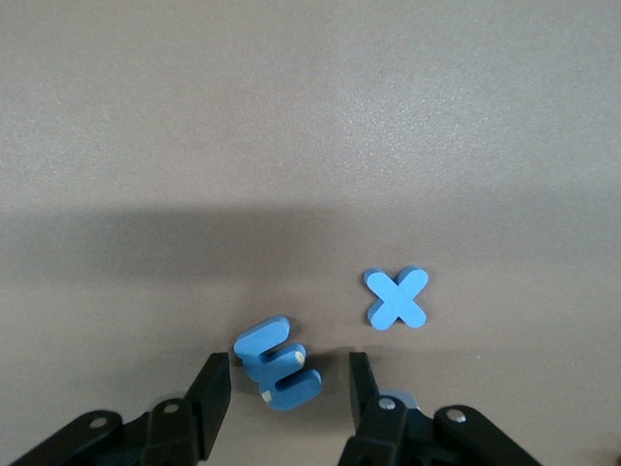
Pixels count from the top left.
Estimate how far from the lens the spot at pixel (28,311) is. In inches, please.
6.2 in.
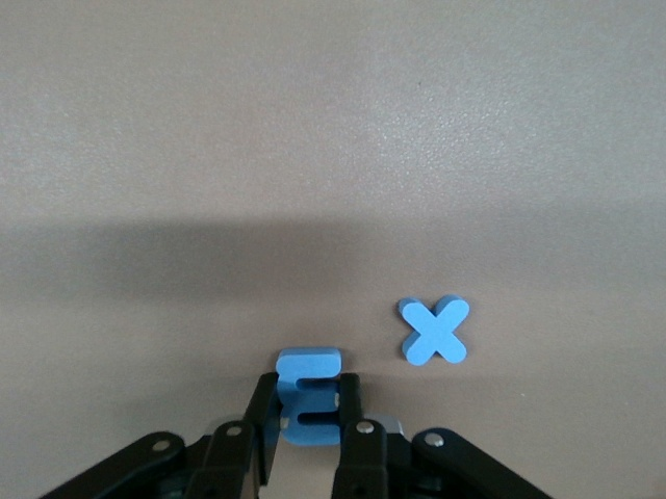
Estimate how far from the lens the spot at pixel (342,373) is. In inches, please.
6.1 in.
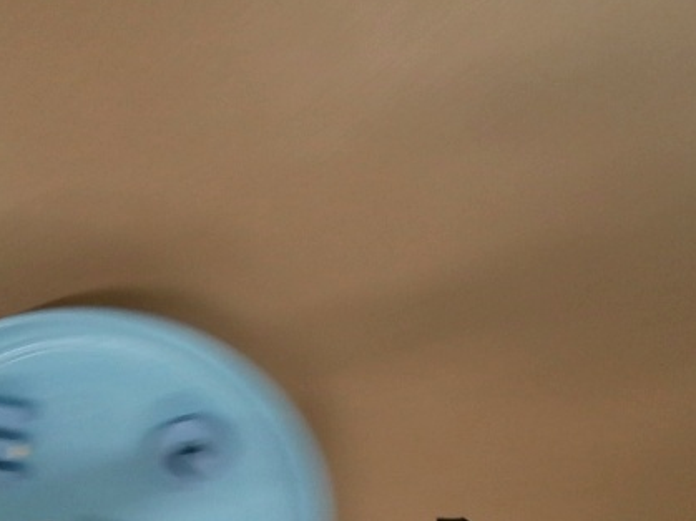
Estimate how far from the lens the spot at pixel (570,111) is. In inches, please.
11.4 in.
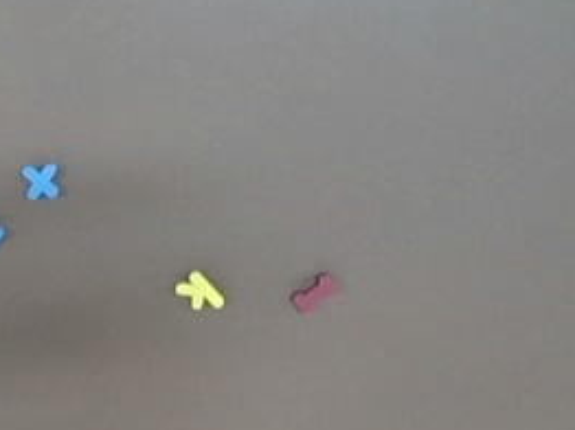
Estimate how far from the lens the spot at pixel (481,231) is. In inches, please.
25.6 in.
